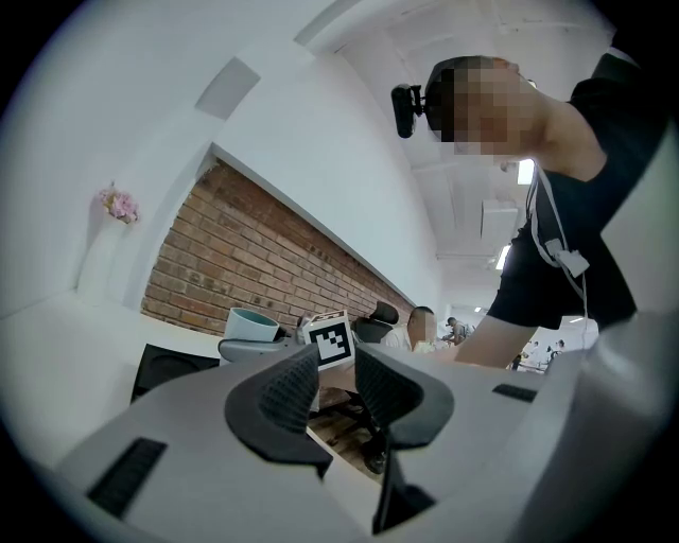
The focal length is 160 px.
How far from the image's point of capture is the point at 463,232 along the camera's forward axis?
105.47 inches

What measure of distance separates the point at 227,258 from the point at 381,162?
1389 millimetres

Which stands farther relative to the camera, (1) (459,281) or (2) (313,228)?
(1) (459,281)

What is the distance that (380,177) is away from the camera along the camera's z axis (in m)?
1.230

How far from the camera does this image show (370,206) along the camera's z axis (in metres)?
1.149

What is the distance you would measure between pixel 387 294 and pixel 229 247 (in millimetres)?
1574

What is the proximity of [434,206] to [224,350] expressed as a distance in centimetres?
291.4

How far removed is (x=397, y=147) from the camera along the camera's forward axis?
148.2 centimetres

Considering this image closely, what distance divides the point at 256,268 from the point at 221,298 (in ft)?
0.681

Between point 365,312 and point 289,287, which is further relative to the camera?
point 365,312

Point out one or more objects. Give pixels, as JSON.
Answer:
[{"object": "cup", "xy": [251, 321]}]

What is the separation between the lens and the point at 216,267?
580mm

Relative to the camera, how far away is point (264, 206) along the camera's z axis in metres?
0.702

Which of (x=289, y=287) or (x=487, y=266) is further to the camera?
(x=487, y=266)

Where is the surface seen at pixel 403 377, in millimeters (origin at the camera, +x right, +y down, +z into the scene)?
(32, 53, 68)

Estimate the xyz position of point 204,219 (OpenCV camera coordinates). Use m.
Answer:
(-0.550, -0.211, 0.522)

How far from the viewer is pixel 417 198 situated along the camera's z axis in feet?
6.558

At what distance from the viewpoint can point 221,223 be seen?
0.573 metres
